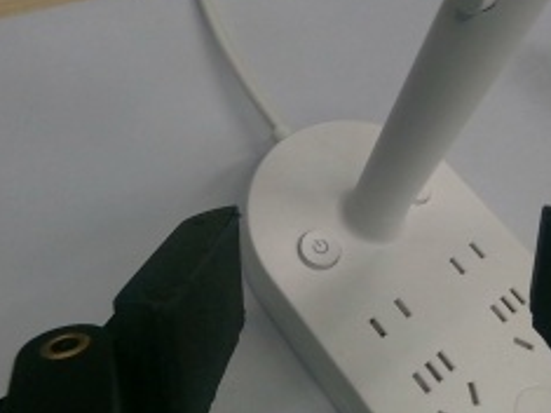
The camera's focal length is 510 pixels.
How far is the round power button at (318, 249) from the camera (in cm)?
19.4
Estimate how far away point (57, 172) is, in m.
0.217
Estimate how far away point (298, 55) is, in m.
0.287
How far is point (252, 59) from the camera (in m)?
0.276
